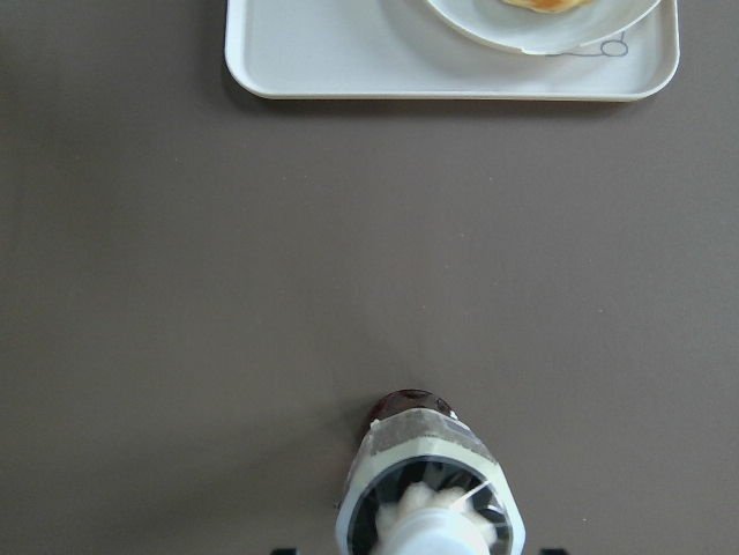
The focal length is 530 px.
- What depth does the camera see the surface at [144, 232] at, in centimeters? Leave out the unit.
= 36.5
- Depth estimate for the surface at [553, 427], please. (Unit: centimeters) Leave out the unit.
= 34.2
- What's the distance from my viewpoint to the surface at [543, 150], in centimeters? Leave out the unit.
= 36.4
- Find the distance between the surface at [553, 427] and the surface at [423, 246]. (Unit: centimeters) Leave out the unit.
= 14.3
